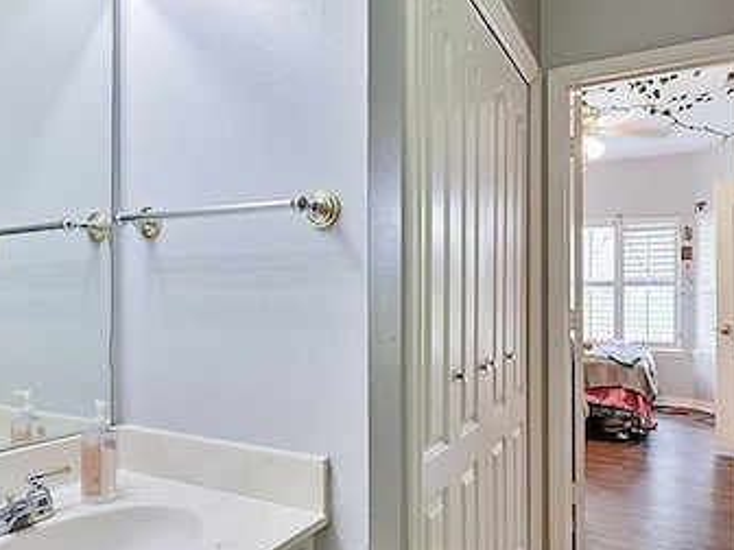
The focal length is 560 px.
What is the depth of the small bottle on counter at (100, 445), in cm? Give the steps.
Edges: (98, 399), (98, 503)
Actual size ≈ 21.4 cm
Size in pixels = 503 − 399 = 104 px
Depth = focal length × actual size ÷ size in pixels = 560 × 21.4 ÷ 104 = 115.2 cm
